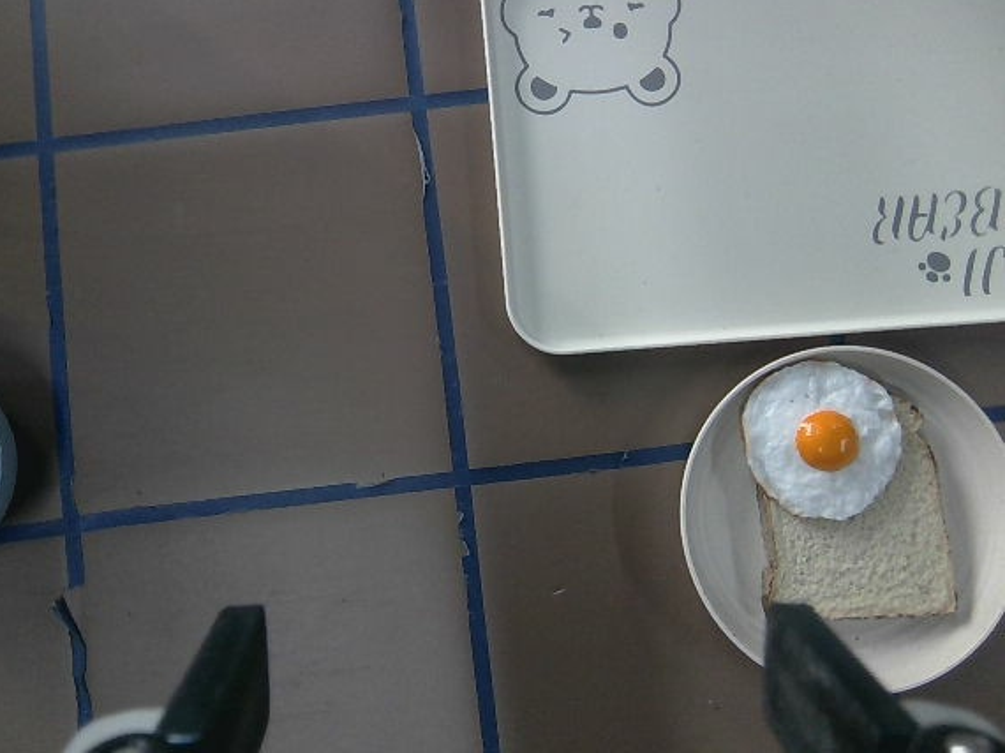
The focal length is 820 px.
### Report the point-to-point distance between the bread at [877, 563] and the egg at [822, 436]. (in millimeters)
around 84 mm

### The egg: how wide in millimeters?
around 91 mm

